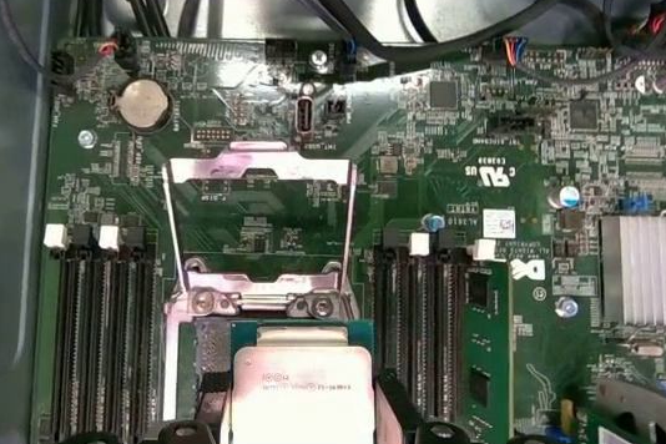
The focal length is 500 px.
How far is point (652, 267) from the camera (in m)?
0.19
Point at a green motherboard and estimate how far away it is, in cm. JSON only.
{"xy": [503, 165], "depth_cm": 20.2}
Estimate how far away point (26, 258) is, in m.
0.19
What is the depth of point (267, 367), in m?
0.15
